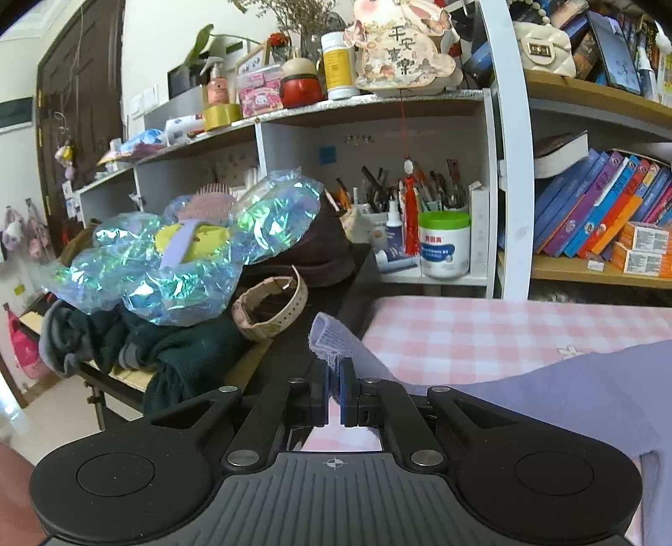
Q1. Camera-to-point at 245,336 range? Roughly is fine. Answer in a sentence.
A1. The camera is separated from the point at 245,336 by 0.33 meters.

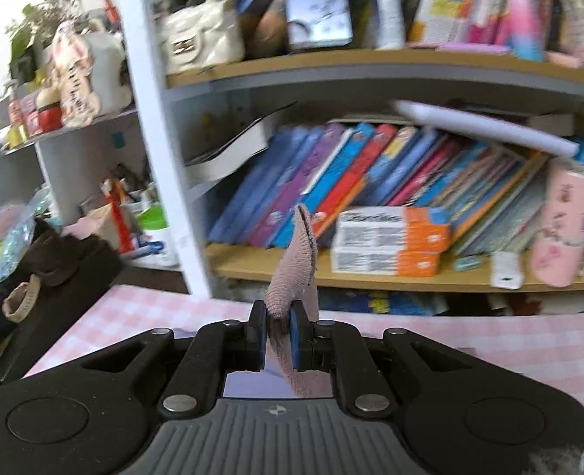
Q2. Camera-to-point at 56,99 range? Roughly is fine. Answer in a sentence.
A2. The camera is separated from the point at 56,99 by 0.49 meters.

